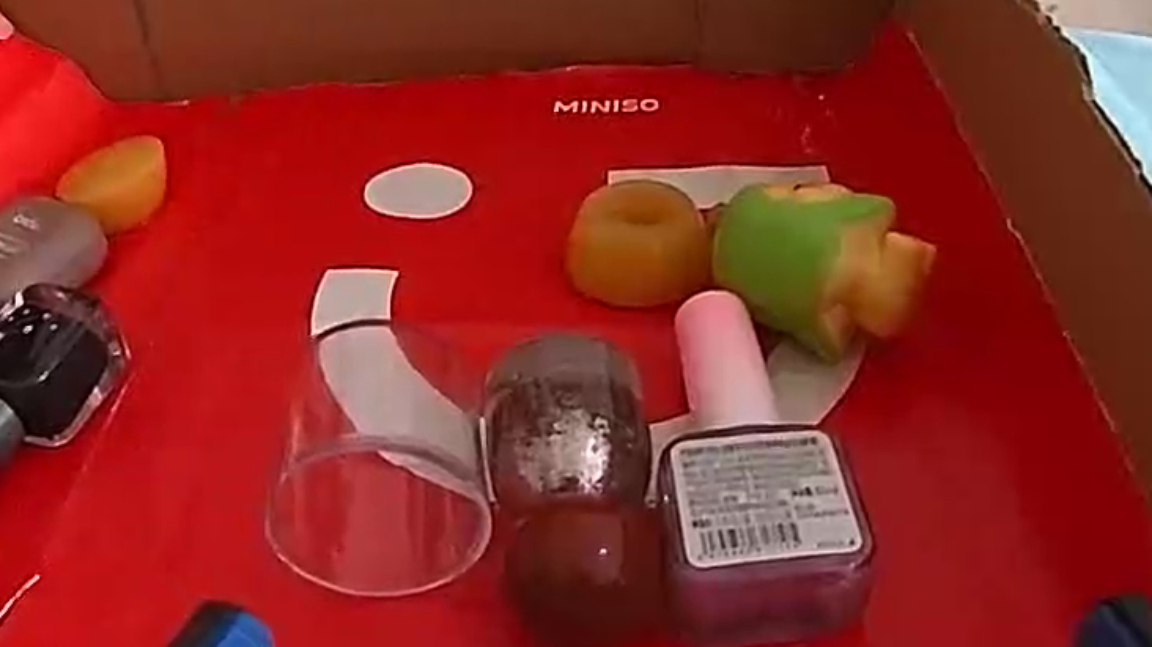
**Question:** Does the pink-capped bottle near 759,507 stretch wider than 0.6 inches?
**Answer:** yes

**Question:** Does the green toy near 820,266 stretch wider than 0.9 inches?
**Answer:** yes

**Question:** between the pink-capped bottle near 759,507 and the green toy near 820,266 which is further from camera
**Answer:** Between the pink-capped bottle near 759,507 and the green toy near 820,266, the object deeper in the scene is the green toy.

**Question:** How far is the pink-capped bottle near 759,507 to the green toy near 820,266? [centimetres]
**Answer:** The Euclidean distance from the pink-capped bottle near 759,507 to the green toy near 820,266 measures 6.0 centimetres.

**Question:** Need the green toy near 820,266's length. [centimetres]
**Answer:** A ruler laid along the green toy near 820,266 would read about 4.9 centimetres.

